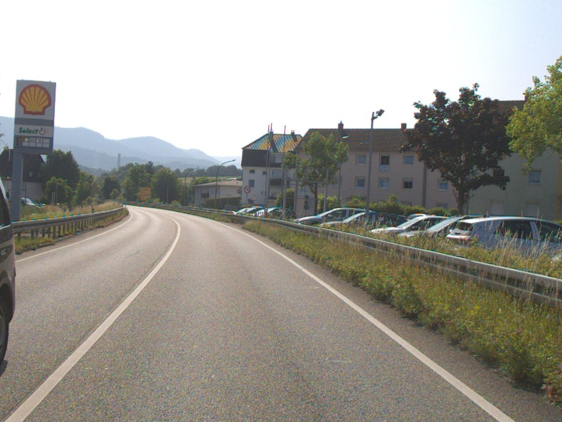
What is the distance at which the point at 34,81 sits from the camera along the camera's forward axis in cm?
3771

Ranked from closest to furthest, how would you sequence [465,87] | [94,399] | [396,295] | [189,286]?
1. [94,399]
2. [396,295]
3. [189,286]
4. [465,87]

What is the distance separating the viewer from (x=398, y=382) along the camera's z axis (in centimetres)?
695

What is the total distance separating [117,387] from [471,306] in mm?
4561

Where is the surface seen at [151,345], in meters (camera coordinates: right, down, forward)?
(-1.41, 1.39, 8.43)

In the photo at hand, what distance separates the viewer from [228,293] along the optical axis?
45.0 feet

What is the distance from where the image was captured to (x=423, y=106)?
5111cm

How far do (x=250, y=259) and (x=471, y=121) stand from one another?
96.7ft

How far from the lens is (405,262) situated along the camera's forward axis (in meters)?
12.5

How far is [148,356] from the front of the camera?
791 cm

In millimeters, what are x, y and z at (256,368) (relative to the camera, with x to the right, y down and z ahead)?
(-234, 1414, 7375)

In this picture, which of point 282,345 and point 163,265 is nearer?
point 282,345

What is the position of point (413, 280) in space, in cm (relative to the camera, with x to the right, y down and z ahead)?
(188, 94, 1121)

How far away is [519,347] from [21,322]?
490cm

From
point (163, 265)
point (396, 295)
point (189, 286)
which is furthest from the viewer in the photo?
point (163, 265)

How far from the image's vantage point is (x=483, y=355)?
26.6 feet

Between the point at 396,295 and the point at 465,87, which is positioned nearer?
the point at 396,295

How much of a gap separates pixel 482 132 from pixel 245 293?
4142 centimetres

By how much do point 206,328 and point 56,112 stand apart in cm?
3089

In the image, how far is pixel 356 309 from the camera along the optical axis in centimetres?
1180

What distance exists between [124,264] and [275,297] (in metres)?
7.39

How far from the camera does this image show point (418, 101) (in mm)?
52604
